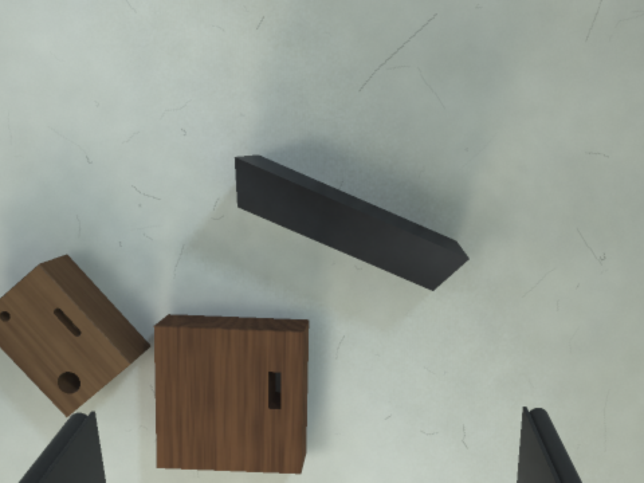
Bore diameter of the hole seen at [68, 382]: 1.2 cm
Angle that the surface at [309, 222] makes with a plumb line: 30 deg
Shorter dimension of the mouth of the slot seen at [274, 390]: 0.6 cm
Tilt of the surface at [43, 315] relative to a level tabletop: 0 deg
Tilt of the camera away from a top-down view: 11 deg
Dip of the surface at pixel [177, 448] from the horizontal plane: 0 deg
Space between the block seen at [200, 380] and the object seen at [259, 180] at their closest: 4.1 cm
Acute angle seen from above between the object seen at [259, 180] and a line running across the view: 23 deg
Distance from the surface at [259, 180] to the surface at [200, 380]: 11.0 cm
